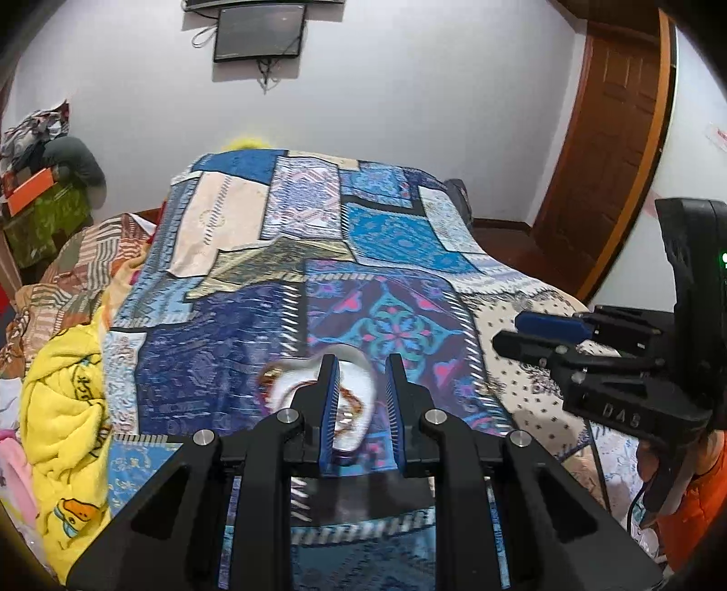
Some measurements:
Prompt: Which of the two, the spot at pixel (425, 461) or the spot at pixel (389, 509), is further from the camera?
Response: The farther one is the spot at pixel (389, 509).

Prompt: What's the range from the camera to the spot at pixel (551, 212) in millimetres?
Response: Somewhere near 1738 millimetres.

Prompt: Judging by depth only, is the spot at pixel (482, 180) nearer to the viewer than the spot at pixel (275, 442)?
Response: no

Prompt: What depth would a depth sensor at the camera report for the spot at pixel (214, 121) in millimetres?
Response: I'd estimate 1012 millimetres.

